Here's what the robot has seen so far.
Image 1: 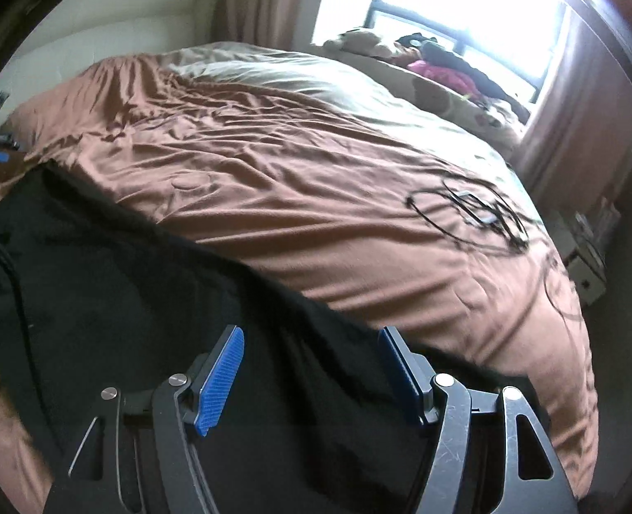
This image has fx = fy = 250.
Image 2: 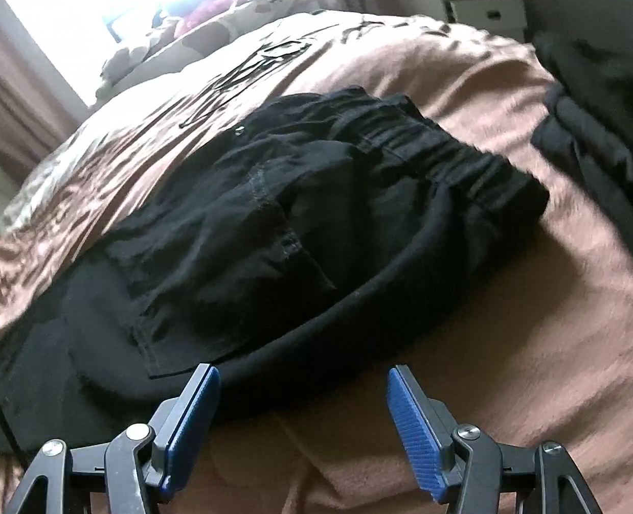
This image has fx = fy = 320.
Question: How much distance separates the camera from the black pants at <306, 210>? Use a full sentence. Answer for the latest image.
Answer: The black pants at <306, 210> have a depth from the camera of 18.2 cm.

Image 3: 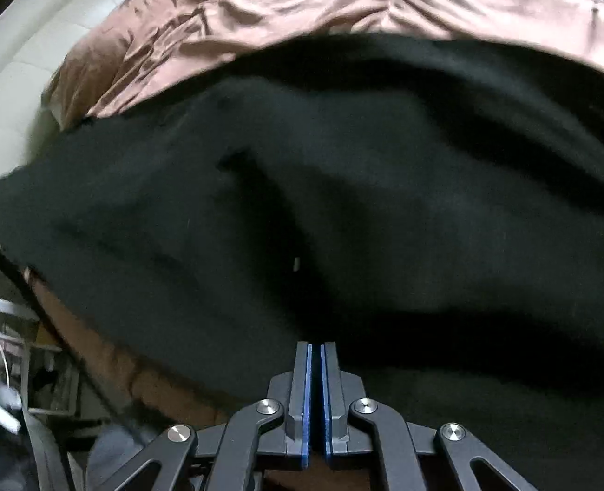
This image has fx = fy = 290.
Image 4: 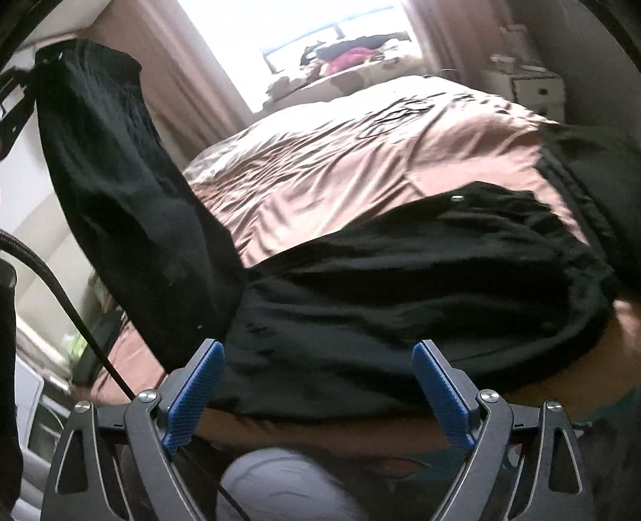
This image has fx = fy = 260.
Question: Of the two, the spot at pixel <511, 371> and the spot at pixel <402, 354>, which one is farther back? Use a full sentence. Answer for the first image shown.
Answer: Out of the spot at pixel <511, 371> and the spot at pixel <402, 354>, the one further from the camera is the spot at pixel <511, 371>.

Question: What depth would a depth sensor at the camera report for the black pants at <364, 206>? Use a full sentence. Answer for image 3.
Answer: The range from the camera to the black pants at <364, 206> is 13.1 cm.

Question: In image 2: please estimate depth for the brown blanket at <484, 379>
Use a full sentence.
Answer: The brown blanket at <484, 379> is at a depth of 12.7 cm.

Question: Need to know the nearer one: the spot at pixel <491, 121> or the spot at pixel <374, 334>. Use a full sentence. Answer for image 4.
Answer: Weighing the spot at pixel <491, 121> against the spot at pixel <374, 334> for camera distance, the nearer is the spot at pixel <374, 334>.

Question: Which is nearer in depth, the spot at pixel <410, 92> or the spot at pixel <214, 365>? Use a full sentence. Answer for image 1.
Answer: Between the spot at pixel <410, 92> and the spot at pixel <214, 365>, the one that comes first in depth is the spot at pixel <214, 365>.

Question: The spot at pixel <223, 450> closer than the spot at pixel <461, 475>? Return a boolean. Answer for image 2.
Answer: false

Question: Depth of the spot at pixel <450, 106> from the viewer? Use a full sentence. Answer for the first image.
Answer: The camera is separated from the spot at pixel <450, 106> by 101.4 cm.

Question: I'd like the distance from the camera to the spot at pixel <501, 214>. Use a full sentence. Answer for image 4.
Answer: Looking through the camera, the spot at pixel <501, 214> is about 23.9 cm away.

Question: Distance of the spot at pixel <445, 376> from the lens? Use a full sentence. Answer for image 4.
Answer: Along the camera's viewing axis, the spot at pixel <445, 376> is 8.3 cm out.

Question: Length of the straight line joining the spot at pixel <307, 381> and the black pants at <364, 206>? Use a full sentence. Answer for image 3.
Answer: The segment joining the spot at pixel <307, 381> and the black pants at <364, 206> has a length of 8.1 cm.

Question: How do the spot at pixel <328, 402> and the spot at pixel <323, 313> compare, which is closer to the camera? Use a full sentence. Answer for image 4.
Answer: Of the two, the spot at pixel <328, 402> and the spot at pixel <323, 313>, the one nearest the camera is the spot at pixel <328, 402>.

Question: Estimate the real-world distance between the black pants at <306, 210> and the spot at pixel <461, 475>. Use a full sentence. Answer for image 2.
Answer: The actual distance between the black pants at <306, 210> and the spot at pixel <461, 475> is close to 15.2 cm.

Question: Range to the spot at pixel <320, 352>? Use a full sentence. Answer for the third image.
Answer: As far as I can tell, the spot at pixel <320, 352> is 10.3 cm from the camera.

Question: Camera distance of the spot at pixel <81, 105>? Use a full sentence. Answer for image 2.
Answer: Measured from the camera, the spot at pixel <81, 105> is 110.3 cm away.

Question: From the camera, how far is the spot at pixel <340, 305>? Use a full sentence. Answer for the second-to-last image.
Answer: The spot at pixel <340, 305> lies at roughly 12.2 cm from the camera.

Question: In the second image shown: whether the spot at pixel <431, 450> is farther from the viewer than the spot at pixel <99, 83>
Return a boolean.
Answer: false

